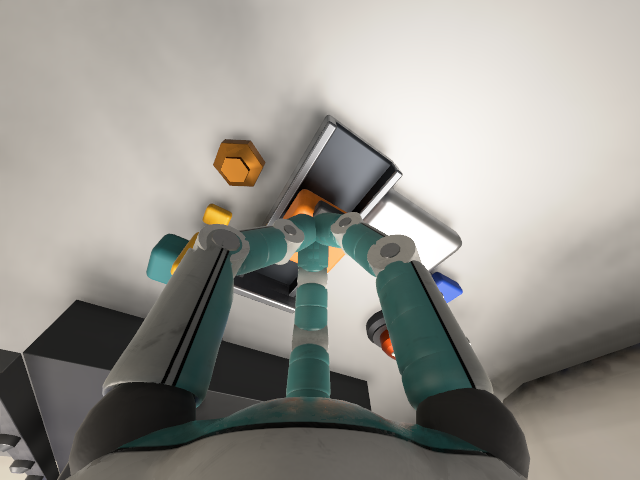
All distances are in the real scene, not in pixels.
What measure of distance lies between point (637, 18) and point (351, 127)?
30.4cm

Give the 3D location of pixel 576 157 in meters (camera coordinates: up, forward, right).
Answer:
(0.116, 0.325, 0.362)

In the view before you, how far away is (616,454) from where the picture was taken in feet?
1.663

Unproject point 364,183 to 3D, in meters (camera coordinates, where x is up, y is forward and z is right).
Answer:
(0.076, 0.308, 0.060)

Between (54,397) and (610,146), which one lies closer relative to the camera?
(610,146)

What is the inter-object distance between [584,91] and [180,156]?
1.700 ft

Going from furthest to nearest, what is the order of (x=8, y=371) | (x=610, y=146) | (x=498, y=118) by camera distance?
(x=8, y=371)
(x=610, y=146)
(x=498, y=118)

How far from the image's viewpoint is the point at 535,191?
0.357 metres

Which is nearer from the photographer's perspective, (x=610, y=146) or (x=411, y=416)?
(x=610, y=146)

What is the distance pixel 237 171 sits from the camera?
30.0 centimetres

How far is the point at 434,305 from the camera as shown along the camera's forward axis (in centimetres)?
6.2

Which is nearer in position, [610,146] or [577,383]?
[610,146]

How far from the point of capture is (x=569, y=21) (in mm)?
238

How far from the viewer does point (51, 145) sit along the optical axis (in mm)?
311

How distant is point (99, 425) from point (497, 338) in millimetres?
819

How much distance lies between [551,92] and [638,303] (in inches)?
24.33

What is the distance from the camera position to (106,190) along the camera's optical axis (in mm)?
352

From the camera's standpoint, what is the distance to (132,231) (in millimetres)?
400

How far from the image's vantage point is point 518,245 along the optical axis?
0.423 m

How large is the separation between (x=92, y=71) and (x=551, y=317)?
96.2 cm

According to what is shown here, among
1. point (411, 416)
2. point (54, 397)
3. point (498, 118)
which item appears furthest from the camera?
point (411, 416)

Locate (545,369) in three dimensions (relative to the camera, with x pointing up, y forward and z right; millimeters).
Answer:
(-420, 745, 731)

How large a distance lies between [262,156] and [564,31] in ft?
1.191
